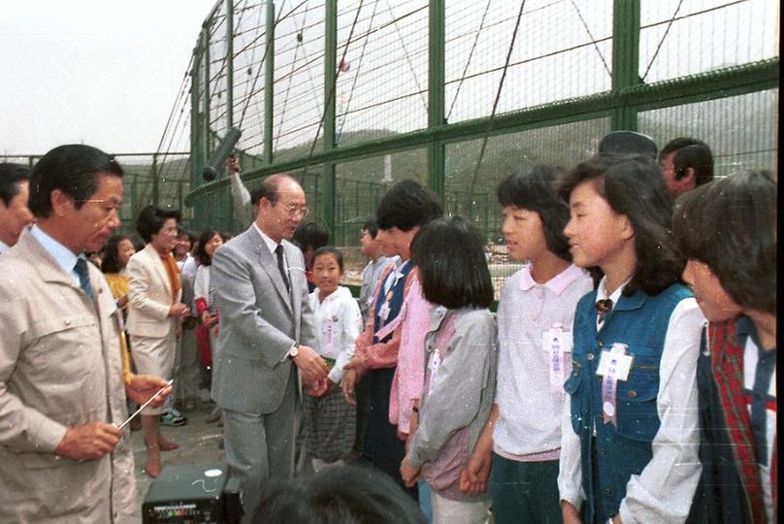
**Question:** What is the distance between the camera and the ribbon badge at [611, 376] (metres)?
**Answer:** The picture puts the ribbon badge at [611, 376] at a depth of 2.26 m.

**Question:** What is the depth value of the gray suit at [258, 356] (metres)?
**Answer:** The distance from the camera to the gray suit at [258, 356] is 3.57 m.

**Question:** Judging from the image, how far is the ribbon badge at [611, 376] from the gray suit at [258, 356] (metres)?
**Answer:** The ribbon badge at [611, 376] and the gray suit at [258, 356] are 1.59 m apart.

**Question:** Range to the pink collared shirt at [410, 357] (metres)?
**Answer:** By my estimate, the pink collared shirt at [410, 357] is 3.13 m from the camera.

